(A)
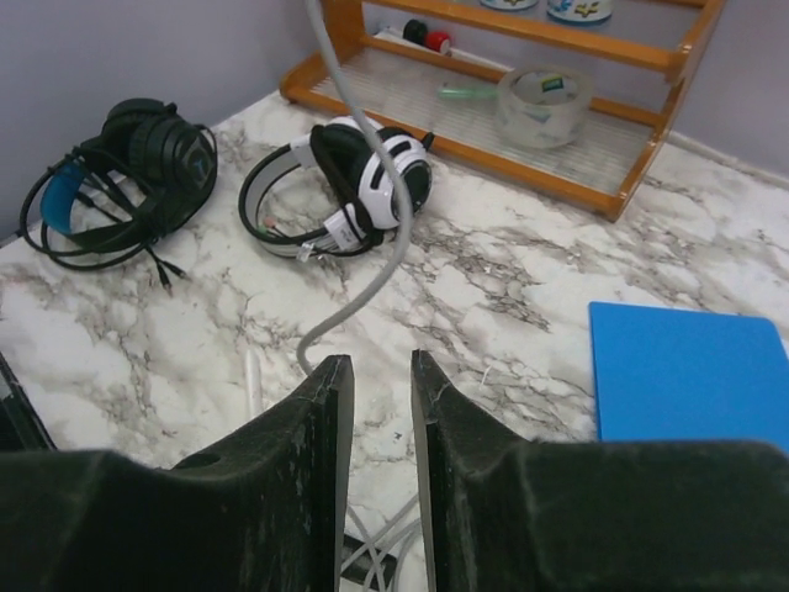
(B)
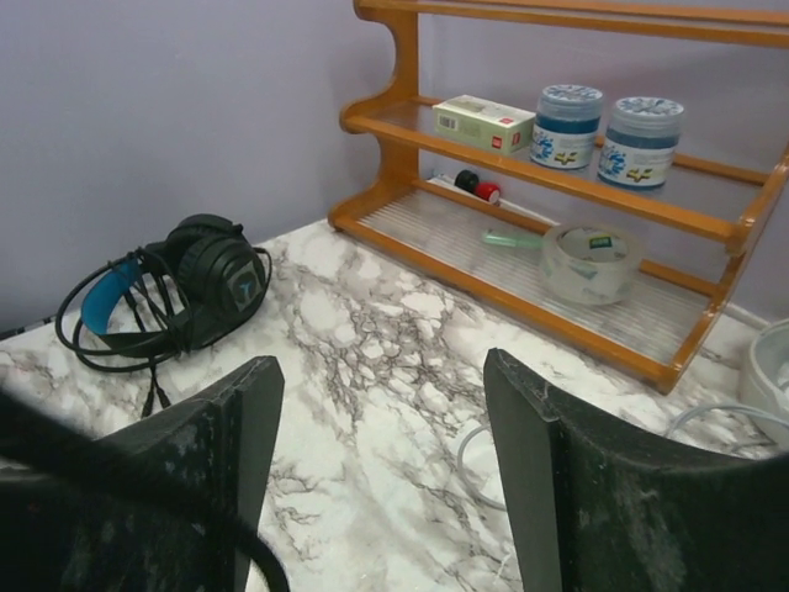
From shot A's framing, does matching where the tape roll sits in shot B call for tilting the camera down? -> No.
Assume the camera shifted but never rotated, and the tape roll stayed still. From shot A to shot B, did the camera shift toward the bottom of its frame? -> No.
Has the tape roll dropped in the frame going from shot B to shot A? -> No.
